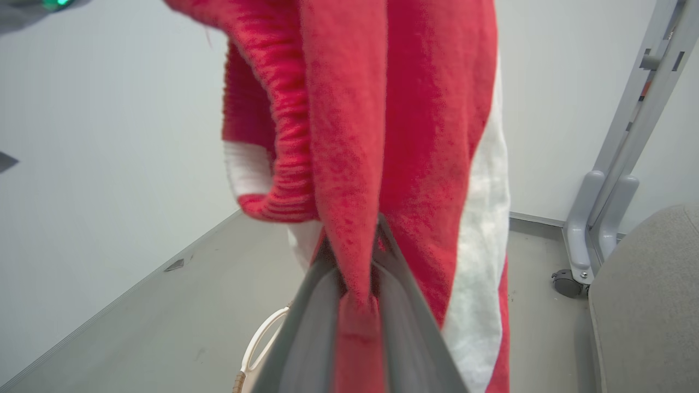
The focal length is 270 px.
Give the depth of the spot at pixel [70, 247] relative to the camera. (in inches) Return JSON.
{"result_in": 20}
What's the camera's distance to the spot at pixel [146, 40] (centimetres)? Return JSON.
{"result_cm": 54}
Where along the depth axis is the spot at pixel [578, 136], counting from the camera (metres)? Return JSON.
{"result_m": 0.59}
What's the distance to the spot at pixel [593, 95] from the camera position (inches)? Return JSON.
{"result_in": 21}
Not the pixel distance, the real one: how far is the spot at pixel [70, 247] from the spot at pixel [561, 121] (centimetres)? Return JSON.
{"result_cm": 108}
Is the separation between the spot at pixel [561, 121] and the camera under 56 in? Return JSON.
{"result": true}
